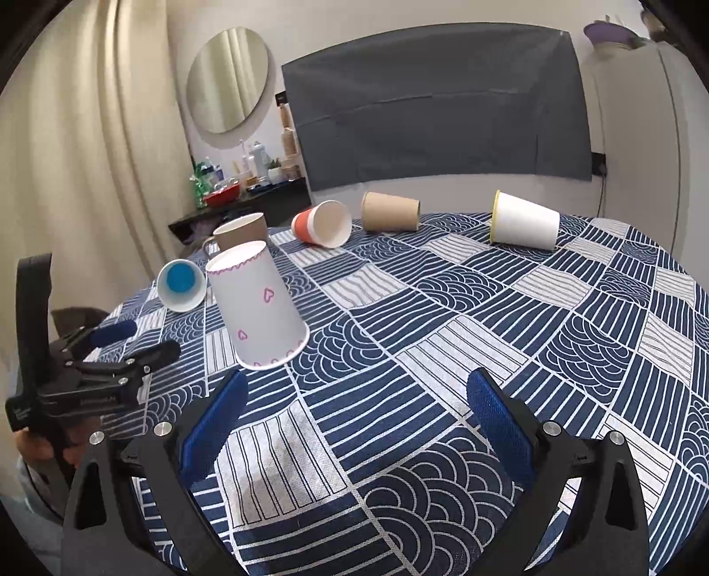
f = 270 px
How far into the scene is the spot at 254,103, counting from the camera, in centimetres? The spot at 254,103 sits about 96.5 cm away.
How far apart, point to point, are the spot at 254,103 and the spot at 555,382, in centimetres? About 138.7 cm.
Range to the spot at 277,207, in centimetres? 97.7 cm, roughly.
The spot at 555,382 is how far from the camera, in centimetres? 14.2 cm.
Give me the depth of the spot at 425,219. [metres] 0.477 m, roughly.
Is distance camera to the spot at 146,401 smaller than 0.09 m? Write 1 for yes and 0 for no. 0
